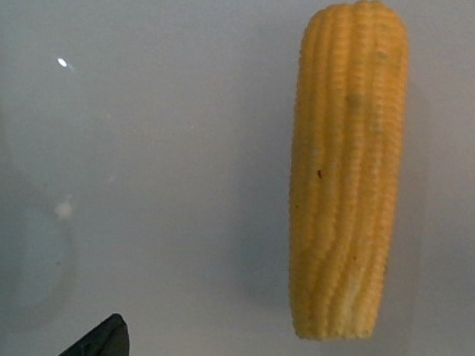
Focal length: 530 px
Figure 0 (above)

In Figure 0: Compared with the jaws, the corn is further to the right in the image.
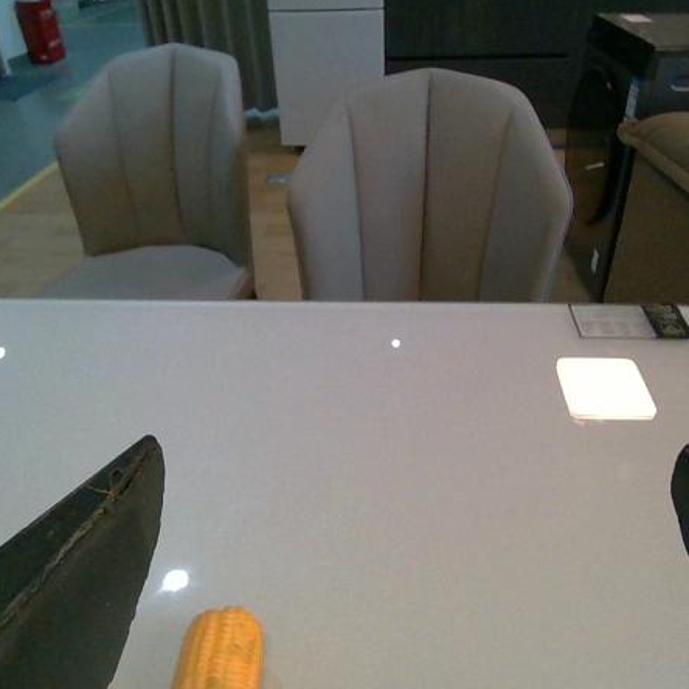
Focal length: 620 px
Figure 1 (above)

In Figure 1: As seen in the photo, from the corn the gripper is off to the right.
